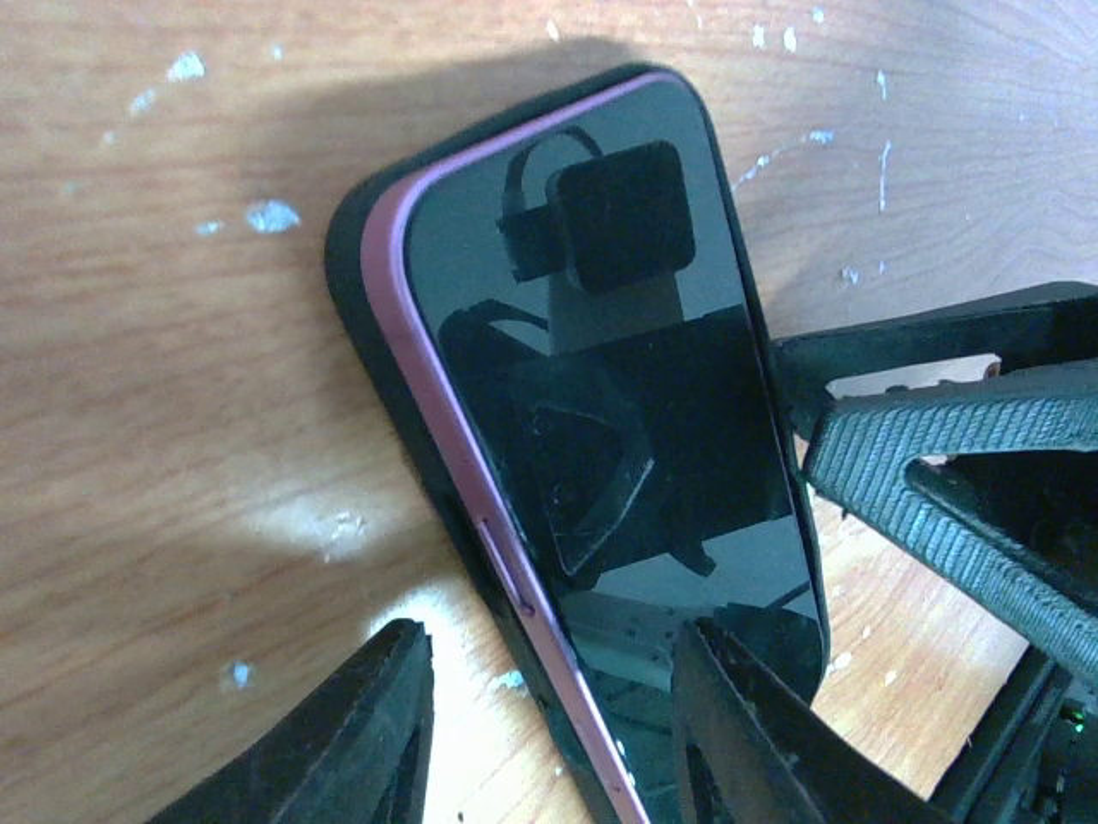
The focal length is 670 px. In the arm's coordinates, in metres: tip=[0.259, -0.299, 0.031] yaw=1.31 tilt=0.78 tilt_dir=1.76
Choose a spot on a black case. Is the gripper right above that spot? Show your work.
Black case: pixel (352, 292)
Spot straight below the gripper: (487, 625)
Gap right in the image: about -0.021 m
Gap up in the image: about 0.051 m
Image right, in the arm's axes = (cos(yaw), sin(yaw)) = (cos(1.31), sin(1.31)) = (0.258, 0.966)
Image up, in the arm's axes = (-sin(yaw), cos(yaw)) = (-0.966, 0.258)
Move = gap right * image right + gap up * image up = -0.021 * (0.258, 0.966) + 0.051 * (-0.966, 0.258) = (-0.055, -0.007) m
Target = tip + move = (0.259, -0.299) + (-0.055, -0.007) = (0.204, -0.306) m
Distance to move = sqrt((-0.055)^2 + (-0.007)^2) = 0.055 m
Lined up (within 0.02 m)? 0.055 >= 0.02, so no
